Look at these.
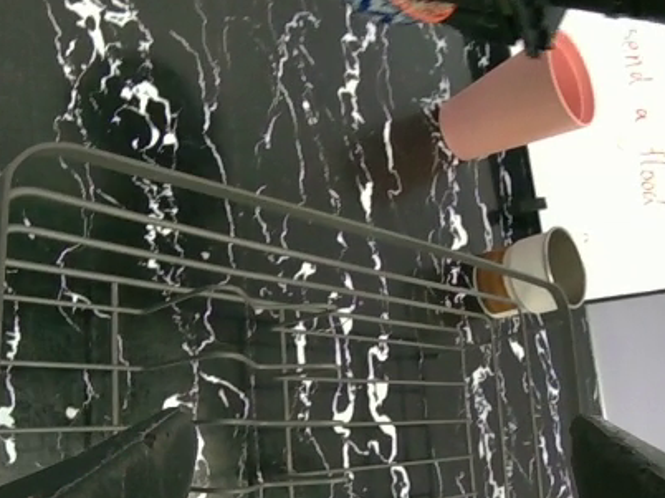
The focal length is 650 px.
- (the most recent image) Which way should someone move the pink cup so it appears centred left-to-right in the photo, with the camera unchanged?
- Left.
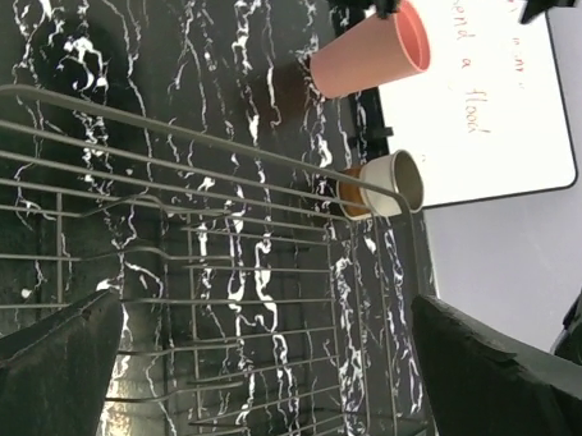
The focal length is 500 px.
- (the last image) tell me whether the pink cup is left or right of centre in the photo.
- Right.
